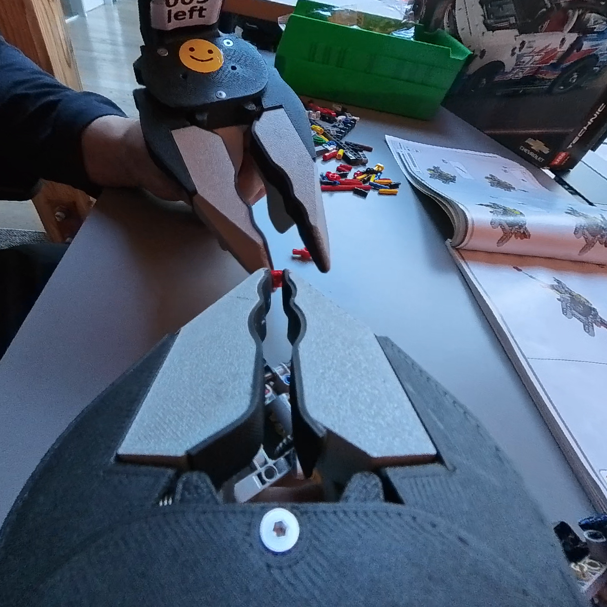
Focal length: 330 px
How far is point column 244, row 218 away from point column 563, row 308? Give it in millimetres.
Best guess: 284 millimetres.
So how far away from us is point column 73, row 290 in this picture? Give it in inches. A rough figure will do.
That's 8 inches.
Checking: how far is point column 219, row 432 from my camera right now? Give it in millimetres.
66 millimetres or so.
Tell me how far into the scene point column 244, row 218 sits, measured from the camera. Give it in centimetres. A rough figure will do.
Approximately 17 centimetres.
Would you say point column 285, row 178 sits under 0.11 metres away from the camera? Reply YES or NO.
NO
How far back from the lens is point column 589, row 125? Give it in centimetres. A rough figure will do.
Close to 49 centimetres.
